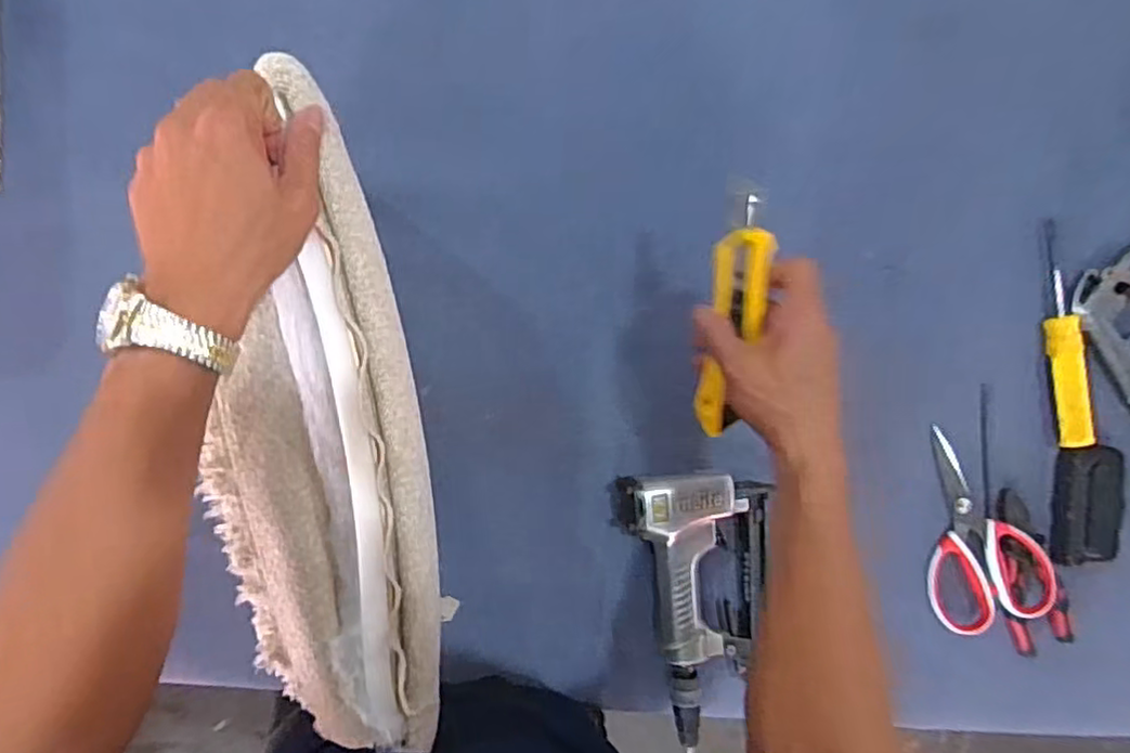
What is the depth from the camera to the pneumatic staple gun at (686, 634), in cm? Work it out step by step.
Edge pixels: (689, 473), (689, 747)
Actual size across the line of sight ≈ 24.4 cm
Size in the image = 747 - 473 = 274 px
Focal length ≈ 700 px
Distance = focal length * actual size / size in the image = 700 * 24.4 / 274 = 62.3 cm
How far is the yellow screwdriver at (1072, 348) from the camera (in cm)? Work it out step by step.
Edge pixels: (1048, 218), (1078, 448)
Actual size across the line of sight ≈ 19.6 cm
Size in the image = sqrt((1078 - 1048)^2 + (448 - 218)^2) = 232 px
Distance = focal length * actual size / size in the image = 700 * 19.6 / 232 = 59.1 cm
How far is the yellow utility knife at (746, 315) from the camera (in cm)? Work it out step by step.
Edge pixels: (755, 192), (714, 437)
Actual size across the line of sight ≈ 17.1 cm
Size in the image = sqrt((755 - 714)^2 + (437 - 192)^2) = 248 px
Distance = focal length * actual size / size in the image = 700 * 17.1 / 248 = 48.3 cm
